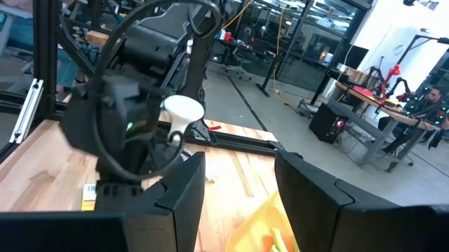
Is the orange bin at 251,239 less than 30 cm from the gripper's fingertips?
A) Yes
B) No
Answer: B
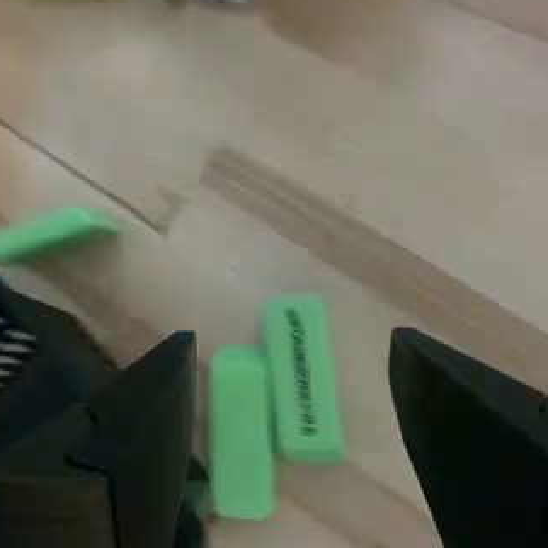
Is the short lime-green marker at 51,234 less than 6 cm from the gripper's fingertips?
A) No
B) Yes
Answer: A
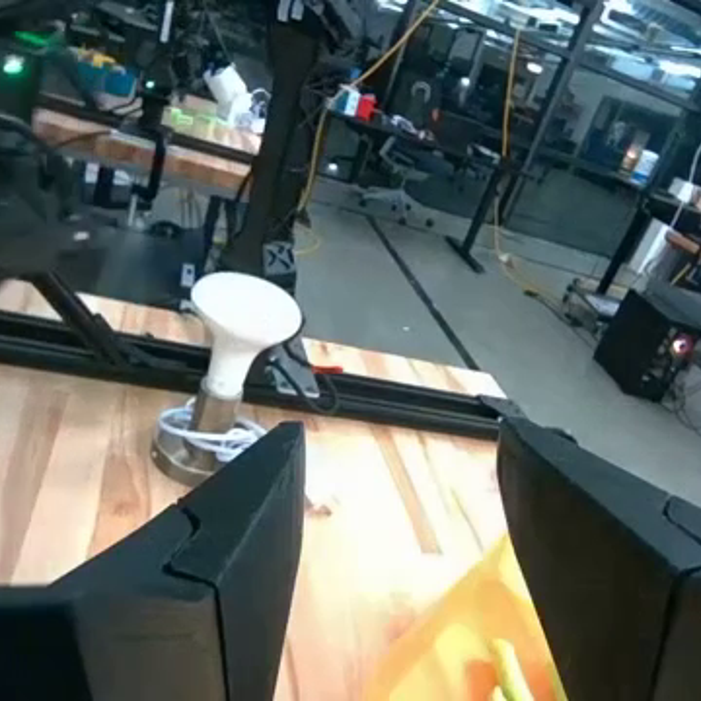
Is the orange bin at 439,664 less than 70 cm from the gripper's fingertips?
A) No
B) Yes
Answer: B
